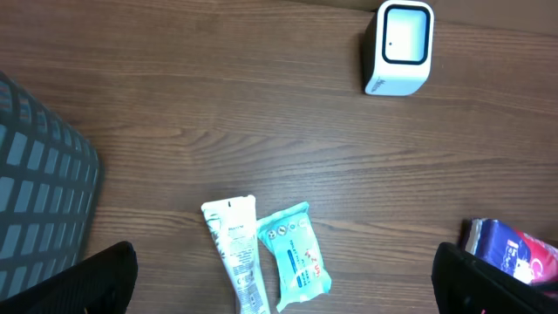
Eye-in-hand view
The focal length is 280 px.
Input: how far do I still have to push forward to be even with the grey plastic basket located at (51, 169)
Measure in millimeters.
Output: 163
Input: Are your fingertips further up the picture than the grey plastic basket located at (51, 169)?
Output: no
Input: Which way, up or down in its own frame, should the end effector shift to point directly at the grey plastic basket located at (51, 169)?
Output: down
